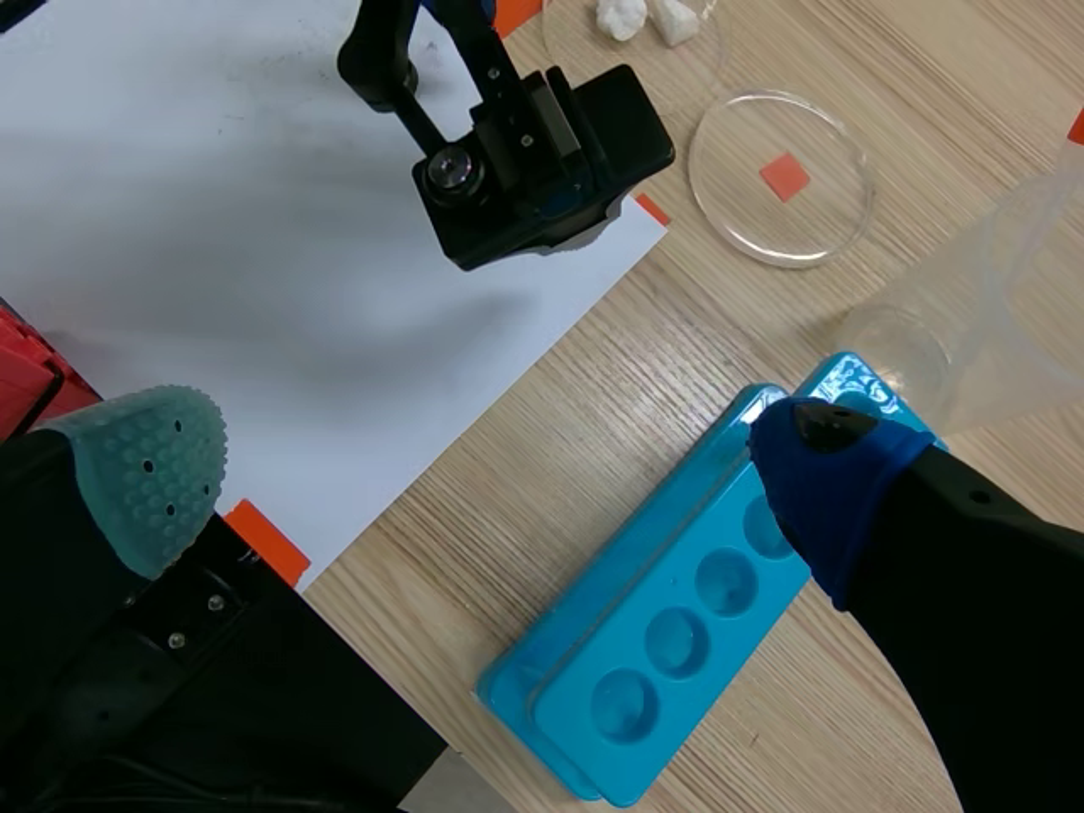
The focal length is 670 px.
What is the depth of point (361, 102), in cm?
28.3
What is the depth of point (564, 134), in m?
0.166
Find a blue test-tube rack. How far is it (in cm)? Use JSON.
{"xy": [680, 634], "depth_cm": 22.1}
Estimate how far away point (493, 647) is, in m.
0.242
